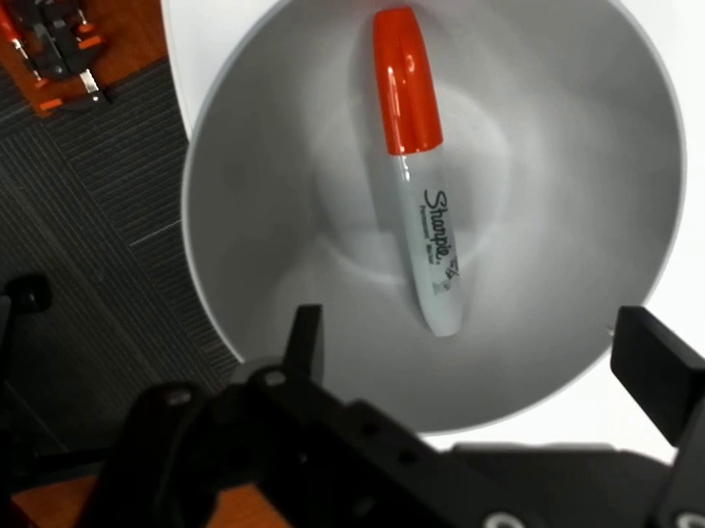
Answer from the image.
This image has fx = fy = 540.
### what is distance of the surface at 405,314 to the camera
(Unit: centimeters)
25.8 centimeters

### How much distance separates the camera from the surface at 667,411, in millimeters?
130 millimeters

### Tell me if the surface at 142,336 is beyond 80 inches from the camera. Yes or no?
no

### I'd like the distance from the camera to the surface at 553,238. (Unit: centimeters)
24.3 centimeters

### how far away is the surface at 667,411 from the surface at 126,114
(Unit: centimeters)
96.3 centimeters

